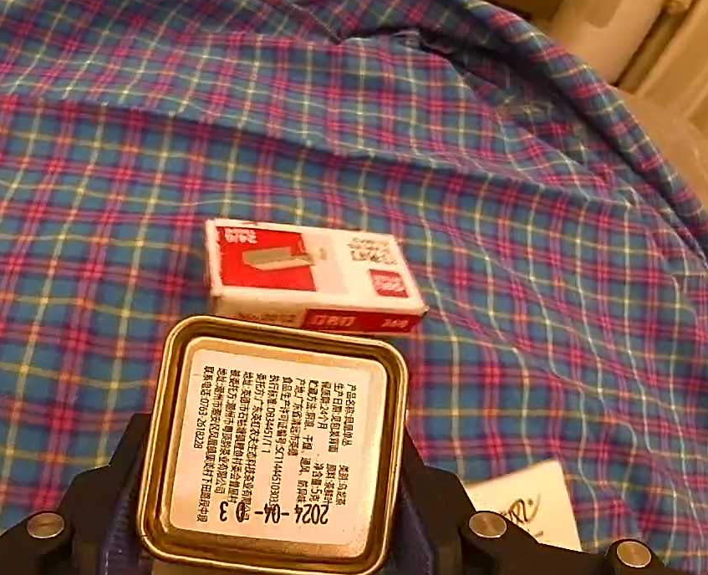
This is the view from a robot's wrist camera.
Tell me how far into the scene the blue plaid cloth located at (103, 174) sits, measured from the camera.
0.190 m
Identify whichever of the square gold tin located at (274, 450) and the surface at (563, 160) lies farther from the camera.
The surface at (563, 160)
the depth at the surface at (663, 110)?
0.496 m
How far back from the lens is the surface at (393, 516)?
0.088 m
farther from camera: the surface at (654, 72) than the surface at (515, 190)?
Yes
